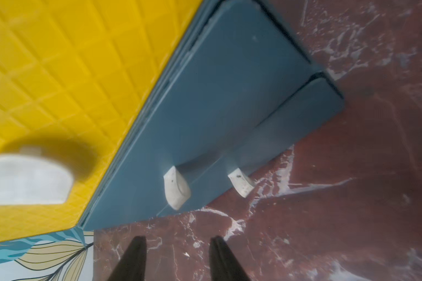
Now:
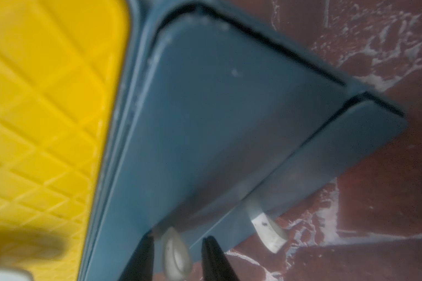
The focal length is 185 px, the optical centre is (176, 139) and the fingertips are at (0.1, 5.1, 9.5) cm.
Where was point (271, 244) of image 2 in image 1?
[242, 190]
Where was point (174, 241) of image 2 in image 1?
[177, 176]
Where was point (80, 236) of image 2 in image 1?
[109, 158]
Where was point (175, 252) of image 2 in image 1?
[178, 183]
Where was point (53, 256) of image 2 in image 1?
[82, 176]
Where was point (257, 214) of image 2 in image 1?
[233, 169]
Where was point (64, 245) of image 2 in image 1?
[93, 165]
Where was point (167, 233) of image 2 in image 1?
[171, 171]
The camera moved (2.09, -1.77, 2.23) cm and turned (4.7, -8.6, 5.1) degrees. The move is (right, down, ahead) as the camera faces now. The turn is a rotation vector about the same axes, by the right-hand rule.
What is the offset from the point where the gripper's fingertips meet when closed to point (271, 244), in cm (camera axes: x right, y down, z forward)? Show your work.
Match in image 1: (242, 190)
Lens distortion: small
Corrected for the turn = (242, 190) rotated by (-4.7, 8.6, -5.1) degrees = (283, 203)
Disparity in y = 203 - 244 = -41 px
Pixels from centre = 203 - 139 = 64 px
Depth = (focal length * move down - pixels from centre * move ahead) / disparity = (185 * (-1.77) - 64 * 2.23) / (-41) = (-327.45 - 142.72) / (-41) = -470.17 / (-41) = 11.5 cm
Right of the camera: about 5.9 cm
Down from the camera: about 6.1 cm
From the fingertips = (right, down, depth) - fingertips = (5.9, 6.1, 11.5) - (0.1, 5.1, 9.5) = (5.8, 1.0, 2.0) cm
Would closing now pinch that exact spot? no
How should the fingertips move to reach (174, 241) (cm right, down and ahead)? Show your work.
Match in image 1: (177, 176)
Lens distortion: small
Corrected for the turn = (177, 176) rotated by (-4.7, 8.6, -5.1) degrees = (209, 191)
Disparity in y = 191 - 241 = -50 px
Pixels from centre = 191 - 139 = 52 px
Depth = (focal length * move down - pixels from centre * move ahead) / disparity = (185 * (-1.77) - 52 * 2.23) / (-50) = (-327.45 - 115.96) / (-50) = -443.41 / (-50) = 8.9 cm
Right of the camera: about -0.1 cm
Down from the camera: about 4.6 cm
From the fingertips = (right, down, depth) - fingertips = (-0.1, 4.6, 8.9) - (0.1, 5.1, 9.5) = (-0.2, -0.5, -0.6) cm
Would closing now pinch that exact spot? yes
